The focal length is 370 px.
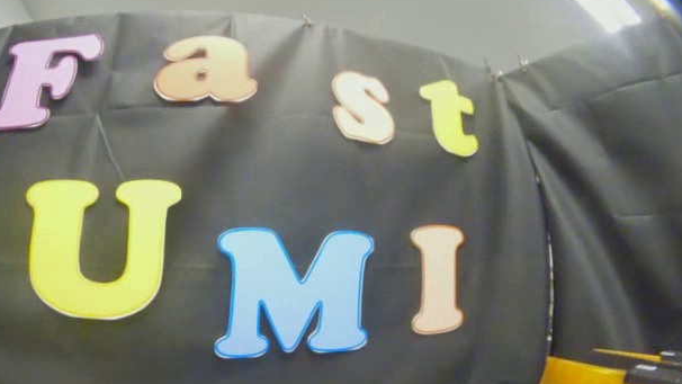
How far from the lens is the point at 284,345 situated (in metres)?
0.736

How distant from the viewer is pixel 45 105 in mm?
656

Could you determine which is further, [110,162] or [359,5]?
[359,5]

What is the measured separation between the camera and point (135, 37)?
2.649ft

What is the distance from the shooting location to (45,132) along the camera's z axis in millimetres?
636

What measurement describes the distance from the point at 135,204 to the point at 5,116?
1.576 feet

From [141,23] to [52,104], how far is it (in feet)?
1.251

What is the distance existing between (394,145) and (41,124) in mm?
933

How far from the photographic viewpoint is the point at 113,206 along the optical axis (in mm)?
665

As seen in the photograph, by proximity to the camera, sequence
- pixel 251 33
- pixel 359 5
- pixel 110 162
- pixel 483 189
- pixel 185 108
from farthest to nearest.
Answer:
pixel 359 5
pixel 483 189
pixel 251 33
pixel 185 108
pixel 110 162

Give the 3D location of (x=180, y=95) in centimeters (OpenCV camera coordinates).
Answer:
(-37.4, -28.9, 80.8)

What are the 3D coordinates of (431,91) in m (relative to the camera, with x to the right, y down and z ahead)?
(0.320, -0.378, 1.142)

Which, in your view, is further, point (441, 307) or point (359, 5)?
point (359, 5)

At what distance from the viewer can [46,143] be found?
0.630 m

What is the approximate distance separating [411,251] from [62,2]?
247.9cm

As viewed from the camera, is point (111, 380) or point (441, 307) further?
point (441, 307)

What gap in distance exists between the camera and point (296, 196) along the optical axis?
852 millimetres

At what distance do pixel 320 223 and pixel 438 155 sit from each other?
47.1 cm

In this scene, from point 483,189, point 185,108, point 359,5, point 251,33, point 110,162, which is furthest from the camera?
point 359,5

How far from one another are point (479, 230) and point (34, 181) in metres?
1.240

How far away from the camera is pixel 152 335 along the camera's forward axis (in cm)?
61.7

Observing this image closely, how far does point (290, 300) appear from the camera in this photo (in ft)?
2.531

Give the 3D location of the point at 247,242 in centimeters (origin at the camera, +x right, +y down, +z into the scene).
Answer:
(-20.5, 12.6, 76.3)
